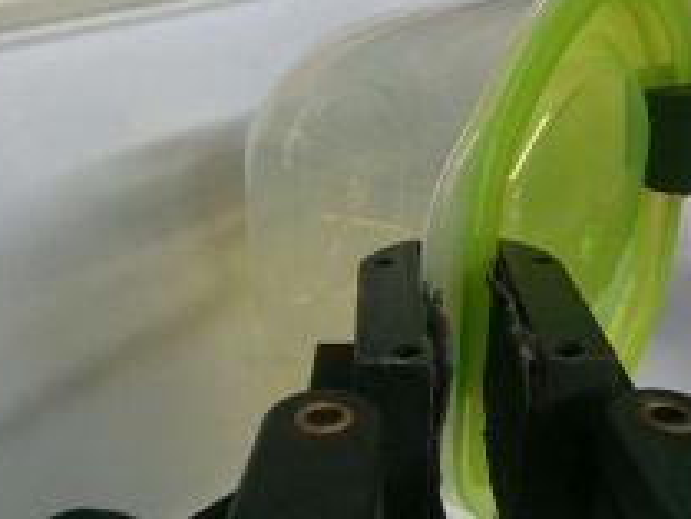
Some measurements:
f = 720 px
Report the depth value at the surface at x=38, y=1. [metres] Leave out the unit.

0.175

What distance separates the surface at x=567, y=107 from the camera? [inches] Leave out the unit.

5.8

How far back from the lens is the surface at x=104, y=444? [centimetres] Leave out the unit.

14.3

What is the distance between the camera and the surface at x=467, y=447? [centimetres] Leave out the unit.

9.8

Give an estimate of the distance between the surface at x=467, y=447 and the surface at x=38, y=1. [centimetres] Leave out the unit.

14.6

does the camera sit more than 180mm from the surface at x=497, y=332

No.

